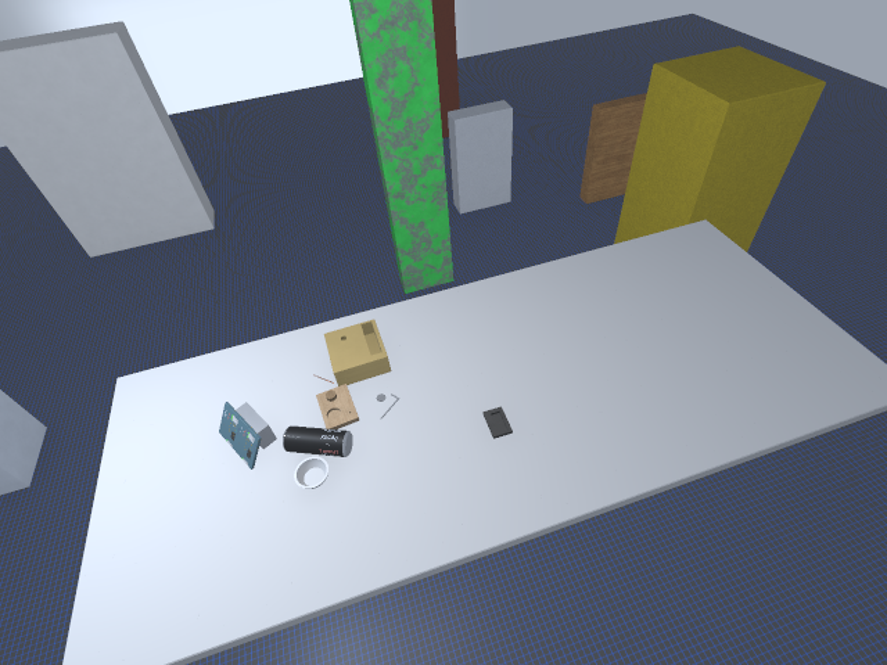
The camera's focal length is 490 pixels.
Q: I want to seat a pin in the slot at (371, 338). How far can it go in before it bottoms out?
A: about 4 cm
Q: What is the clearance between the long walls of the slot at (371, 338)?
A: about 3 cm
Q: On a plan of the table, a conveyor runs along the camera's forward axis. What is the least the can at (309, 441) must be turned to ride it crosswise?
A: about 8°
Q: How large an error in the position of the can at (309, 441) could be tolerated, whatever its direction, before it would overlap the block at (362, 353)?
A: about 13 cm
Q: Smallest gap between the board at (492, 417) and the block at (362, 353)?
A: about 25 cm
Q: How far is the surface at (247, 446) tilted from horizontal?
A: about 55°
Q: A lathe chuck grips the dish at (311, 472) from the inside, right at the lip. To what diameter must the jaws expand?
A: about 6 cm
